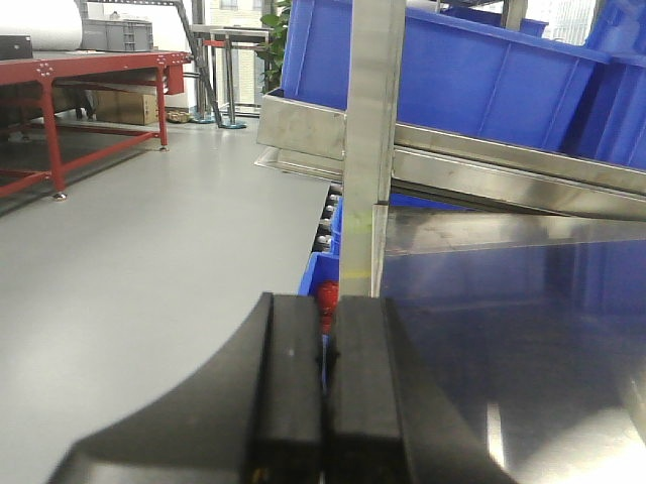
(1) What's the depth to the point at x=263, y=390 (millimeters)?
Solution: about 84 millimeters
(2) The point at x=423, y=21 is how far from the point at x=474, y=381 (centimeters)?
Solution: about 54 centimeters
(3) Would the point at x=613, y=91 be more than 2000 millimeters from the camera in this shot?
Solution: no
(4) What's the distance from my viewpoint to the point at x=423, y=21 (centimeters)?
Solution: about 71 centimeters
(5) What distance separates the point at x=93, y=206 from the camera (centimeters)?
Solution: about 274 centimeters
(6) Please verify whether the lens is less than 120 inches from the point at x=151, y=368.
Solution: yes
